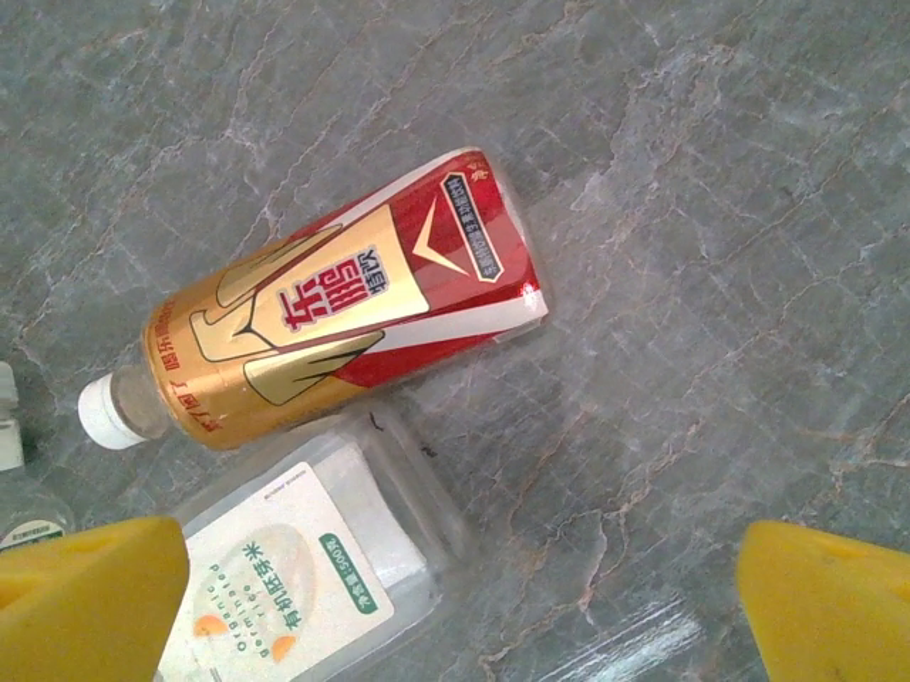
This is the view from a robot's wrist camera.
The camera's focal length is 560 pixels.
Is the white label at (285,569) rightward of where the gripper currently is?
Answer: no
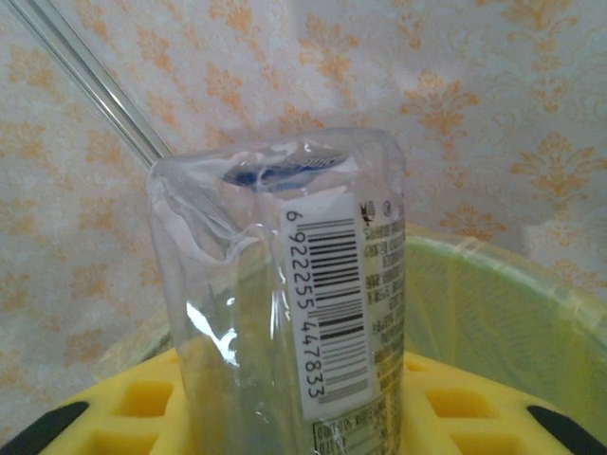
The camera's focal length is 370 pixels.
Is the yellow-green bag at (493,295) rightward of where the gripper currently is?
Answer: yes
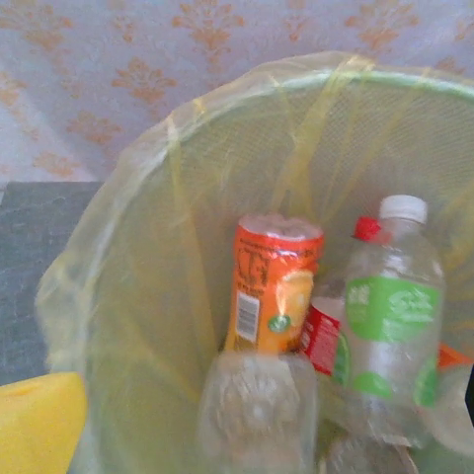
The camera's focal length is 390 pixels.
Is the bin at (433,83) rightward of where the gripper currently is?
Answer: yes
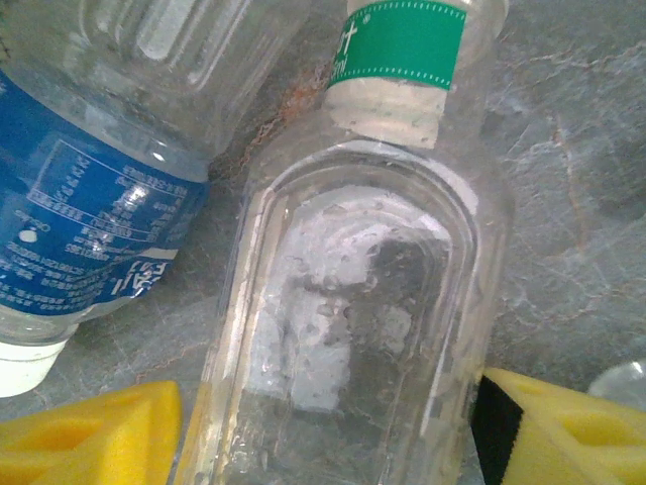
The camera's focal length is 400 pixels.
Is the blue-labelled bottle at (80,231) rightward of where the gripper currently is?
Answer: no
